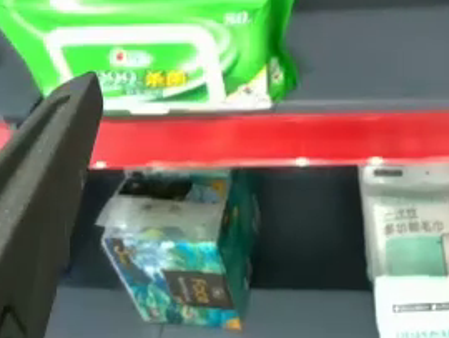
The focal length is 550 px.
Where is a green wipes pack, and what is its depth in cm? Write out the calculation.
Position in the image: (153, 27)
Edges: (14, 47), (286, 26)
Apparent size = √((286 - 14)² + (47 - 26)²) = 273 px
Actual size ≈ 18.5 cm
Depth = focal length × actual size / apparent size = 550 × 18.5 / 273 = 37.3 cm
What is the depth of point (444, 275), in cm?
64.8
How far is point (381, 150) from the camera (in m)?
0.40
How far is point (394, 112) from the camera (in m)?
0.39
